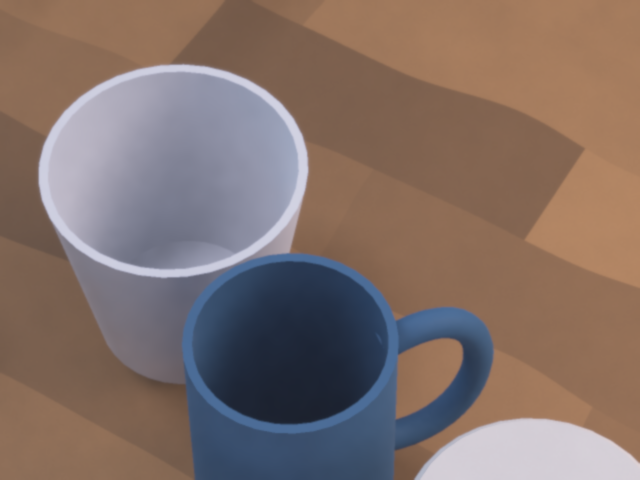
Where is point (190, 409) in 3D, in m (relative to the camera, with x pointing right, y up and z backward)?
(-0.040, -0.052, -0.736)

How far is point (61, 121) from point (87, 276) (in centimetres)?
5.4

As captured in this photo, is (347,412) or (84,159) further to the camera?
(84,159)

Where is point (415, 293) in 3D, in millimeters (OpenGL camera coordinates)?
(34, -19, -856)

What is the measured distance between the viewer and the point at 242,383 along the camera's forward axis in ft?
2.585

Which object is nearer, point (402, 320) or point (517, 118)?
point (402, 320)

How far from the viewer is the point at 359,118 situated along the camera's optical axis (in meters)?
0.904

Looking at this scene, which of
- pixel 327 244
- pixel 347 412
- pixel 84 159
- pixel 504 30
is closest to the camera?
pixel 347 412

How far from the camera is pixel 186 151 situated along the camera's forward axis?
835mm

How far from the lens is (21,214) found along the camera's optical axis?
34.57 inches

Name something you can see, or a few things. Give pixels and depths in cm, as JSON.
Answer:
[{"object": "cup", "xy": [168, 198], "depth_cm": 85.0}]

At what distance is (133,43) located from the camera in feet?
3.040

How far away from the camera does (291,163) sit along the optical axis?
79.8 centimetres

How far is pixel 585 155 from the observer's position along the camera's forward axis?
2.929 feet

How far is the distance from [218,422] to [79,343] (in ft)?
0.464

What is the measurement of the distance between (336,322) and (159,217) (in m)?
0.117

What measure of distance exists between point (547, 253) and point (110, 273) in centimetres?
17.9

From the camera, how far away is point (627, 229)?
872 mm
